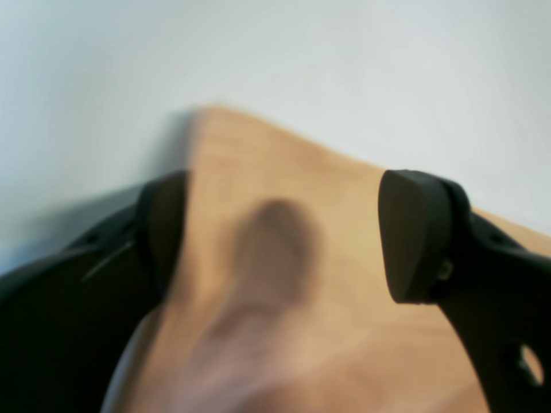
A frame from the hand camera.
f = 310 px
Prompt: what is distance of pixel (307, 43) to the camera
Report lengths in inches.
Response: 6.1 in

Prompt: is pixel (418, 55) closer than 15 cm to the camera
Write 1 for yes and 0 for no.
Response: 0

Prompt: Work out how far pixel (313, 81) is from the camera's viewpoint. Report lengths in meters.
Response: 0.152 m

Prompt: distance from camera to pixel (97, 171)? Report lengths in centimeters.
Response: 10.9 cm

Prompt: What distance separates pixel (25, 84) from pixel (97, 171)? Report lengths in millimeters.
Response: 35 mm

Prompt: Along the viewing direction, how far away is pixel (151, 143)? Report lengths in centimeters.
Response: 11.7 cm

